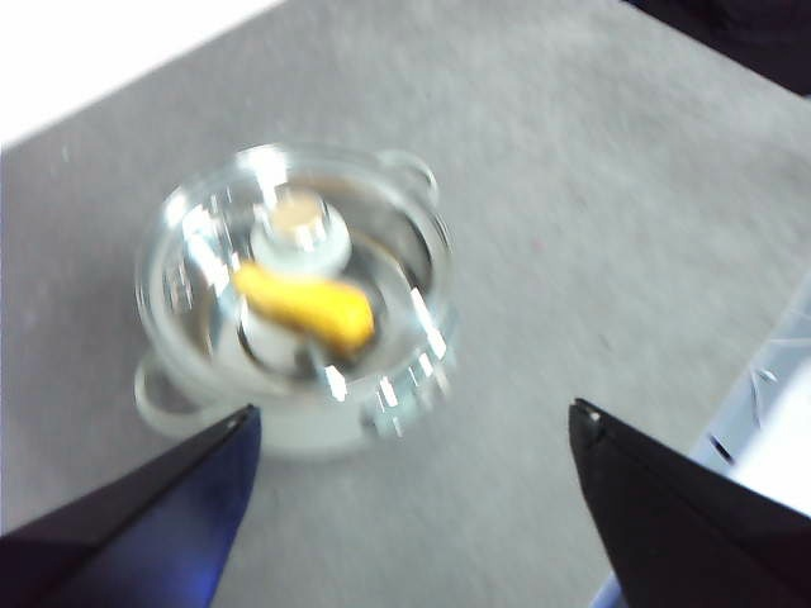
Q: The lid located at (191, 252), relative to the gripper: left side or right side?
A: left
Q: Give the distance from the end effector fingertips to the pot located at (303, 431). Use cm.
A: 32 cm
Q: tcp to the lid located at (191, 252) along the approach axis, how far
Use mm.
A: 328 mm
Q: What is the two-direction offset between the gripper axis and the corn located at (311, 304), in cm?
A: left 9 cm, down 10 cm
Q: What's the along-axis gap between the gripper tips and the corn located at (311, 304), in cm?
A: 34 cm
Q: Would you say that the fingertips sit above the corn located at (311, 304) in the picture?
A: no
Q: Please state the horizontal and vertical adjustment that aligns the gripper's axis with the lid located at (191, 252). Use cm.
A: left 18 cm, down 5 cm
